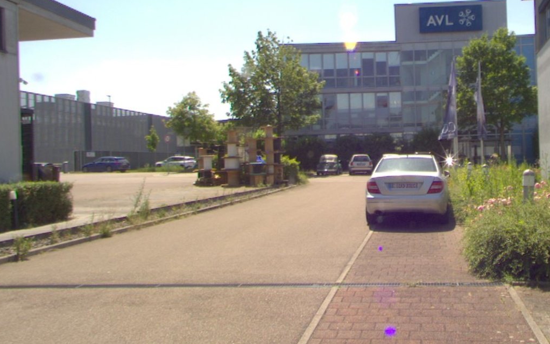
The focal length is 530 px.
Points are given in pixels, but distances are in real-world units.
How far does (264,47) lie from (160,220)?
94.6 feet

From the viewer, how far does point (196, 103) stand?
161 ft

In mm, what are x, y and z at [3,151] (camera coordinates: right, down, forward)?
(-5824, -455, 12726)

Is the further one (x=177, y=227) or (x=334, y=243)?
(x=177, y=227)

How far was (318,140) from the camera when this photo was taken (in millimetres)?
44235

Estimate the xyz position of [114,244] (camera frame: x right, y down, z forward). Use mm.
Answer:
(-2786, 1235, 10064)

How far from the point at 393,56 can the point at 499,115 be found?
42.6 feet

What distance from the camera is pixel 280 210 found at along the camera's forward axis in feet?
50.0

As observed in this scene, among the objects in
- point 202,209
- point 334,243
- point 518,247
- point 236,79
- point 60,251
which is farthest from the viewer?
point 236,79

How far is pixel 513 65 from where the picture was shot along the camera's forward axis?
120 ft

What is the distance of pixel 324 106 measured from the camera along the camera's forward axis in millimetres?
48202

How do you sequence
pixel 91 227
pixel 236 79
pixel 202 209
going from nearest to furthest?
pixel 91 227
pixel 202 209
pixel 236 79

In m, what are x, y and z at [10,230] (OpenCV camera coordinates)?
(-4.84, 1.04, 10.87)

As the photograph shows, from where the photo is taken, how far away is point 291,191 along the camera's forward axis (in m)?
23.6

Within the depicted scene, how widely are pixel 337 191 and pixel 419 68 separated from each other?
30131mm

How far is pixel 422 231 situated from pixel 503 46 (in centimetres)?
3264

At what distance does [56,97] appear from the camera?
71.0 meters

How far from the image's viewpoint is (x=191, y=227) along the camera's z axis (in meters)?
12.1

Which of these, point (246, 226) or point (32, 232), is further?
point (246, 226)

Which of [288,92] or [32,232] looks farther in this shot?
[288,92]

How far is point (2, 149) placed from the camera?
12708 mm

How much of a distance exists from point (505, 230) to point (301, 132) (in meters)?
42.4

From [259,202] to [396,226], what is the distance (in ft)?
28.0
